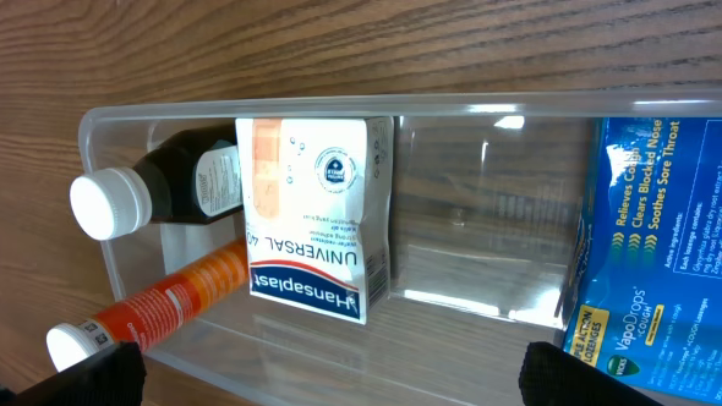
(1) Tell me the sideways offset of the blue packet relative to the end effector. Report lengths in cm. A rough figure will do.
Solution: 12 centimetres right
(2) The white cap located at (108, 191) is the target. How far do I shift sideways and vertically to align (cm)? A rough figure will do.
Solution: 9 centimetres left, 1 centimetre up
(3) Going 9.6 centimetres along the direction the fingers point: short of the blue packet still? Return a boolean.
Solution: false
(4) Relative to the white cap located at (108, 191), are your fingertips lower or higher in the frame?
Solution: lower
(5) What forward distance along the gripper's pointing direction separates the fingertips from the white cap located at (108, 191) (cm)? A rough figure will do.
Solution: approximately 8 centimetres
